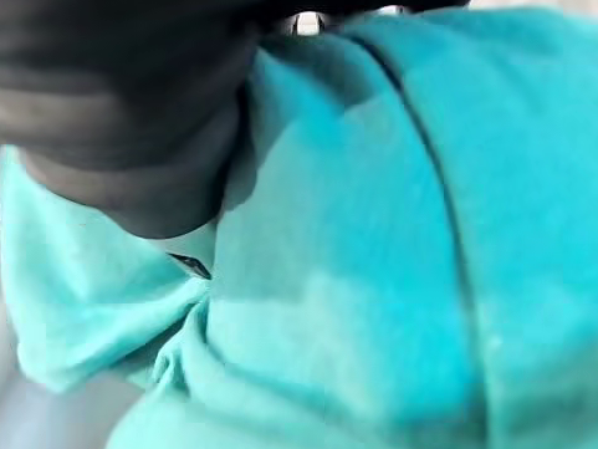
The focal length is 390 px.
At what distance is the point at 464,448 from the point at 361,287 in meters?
0.033

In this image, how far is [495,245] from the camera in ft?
0.239

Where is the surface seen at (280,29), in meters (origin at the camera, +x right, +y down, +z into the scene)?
(-0.004, -0.046, 0.091)

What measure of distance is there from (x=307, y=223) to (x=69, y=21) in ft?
0.151

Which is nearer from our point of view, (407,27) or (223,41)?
(223,41)

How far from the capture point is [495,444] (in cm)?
6.9

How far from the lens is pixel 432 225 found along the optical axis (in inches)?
2.90

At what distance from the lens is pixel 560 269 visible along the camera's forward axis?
0.073 meters

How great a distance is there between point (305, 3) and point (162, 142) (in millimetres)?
51

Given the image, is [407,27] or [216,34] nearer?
[216,34]

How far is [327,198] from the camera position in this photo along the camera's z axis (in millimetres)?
73

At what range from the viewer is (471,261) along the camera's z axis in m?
0.073

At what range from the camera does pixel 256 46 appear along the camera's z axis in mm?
78

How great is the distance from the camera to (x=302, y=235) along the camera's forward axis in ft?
0.243

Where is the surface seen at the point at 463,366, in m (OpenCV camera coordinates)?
(0.030, 0.026, 0.071)

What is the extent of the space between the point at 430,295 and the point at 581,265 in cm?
2.9

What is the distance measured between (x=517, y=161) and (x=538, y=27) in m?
0.032

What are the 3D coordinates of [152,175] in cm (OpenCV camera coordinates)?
(-2.7, -0.9, 7.3)

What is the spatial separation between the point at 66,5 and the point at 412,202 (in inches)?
2.34

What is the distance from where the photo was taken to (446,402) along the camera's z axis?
7.0cm
